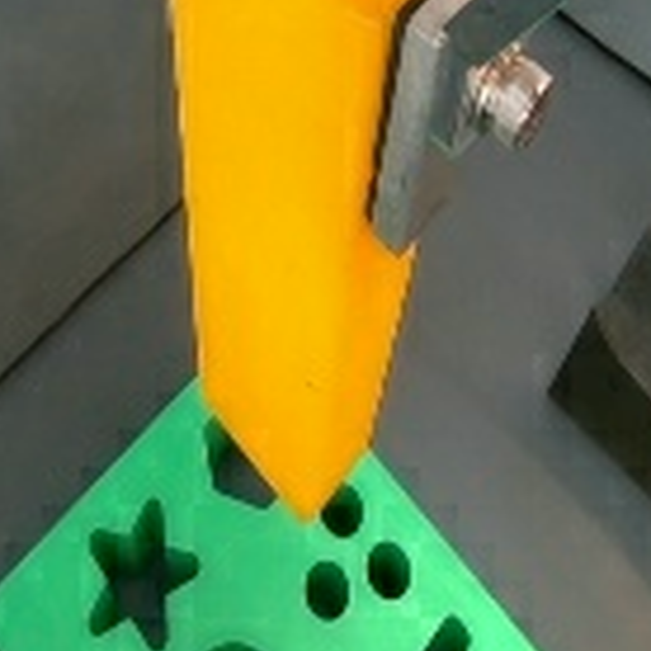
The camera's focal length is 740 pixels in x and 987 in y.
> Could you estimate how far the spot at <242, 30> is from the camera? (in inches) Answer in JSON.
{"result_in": 5.3}
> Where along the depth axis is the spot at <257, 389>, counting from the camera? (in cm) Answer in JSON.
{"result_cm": 21.4}
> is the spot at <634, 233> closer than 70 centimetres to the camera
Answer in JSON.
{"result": true}
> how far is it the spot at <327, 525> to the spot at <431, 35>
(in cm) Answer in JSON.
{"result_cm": 32.8}
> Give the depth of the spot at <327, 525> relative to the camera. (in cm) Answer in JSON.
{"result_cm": 41.5}
